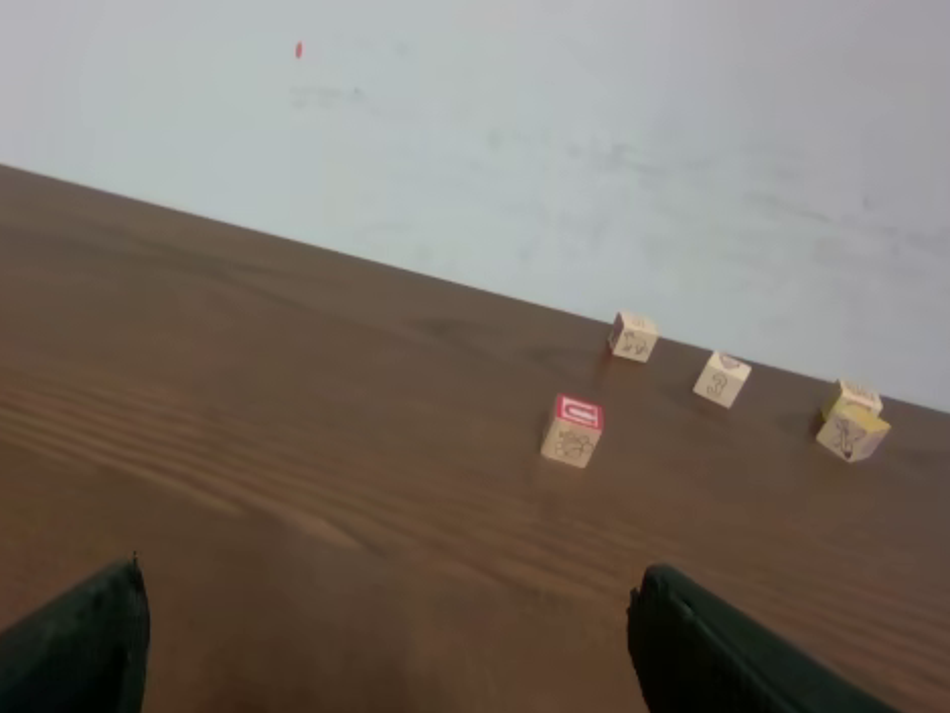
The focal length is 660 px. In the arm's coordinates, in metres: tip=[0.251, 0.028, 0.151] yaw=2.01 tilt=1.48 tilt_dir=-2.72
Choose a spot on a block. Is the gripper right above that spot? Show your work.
Block: pixel (574, 434)
Where the gripper would land: below the image
Gap right in the image ≈ 0.145 m
Gap up in the image ≈ 0.261 m
Image right, in the arm's axes = (cos(yaw), sin(yaw)) = (cos(2.01), sin(2.01)) = (-0.425, 0.905)
Image up, in the arm's axes = (-sin(yaw), cos(yaw)) = (-0.905, -0.425)
Move = gap right * image right + gap up * image up = 0.145 * (-0.425, 0.905) + 0.261 * (-0.905, -0.425) = (-0.298, 0.020) m
Target = tip + move = (0.251, 0.028) + (-0.298, 0.020) = (-0.047, 0.048) m
Length of the move = sqrt((-0.298)^2 + 0.020^2) = 0.299 m
Lined up (within 0.02 m)? 0.299 >= 0.02, so no
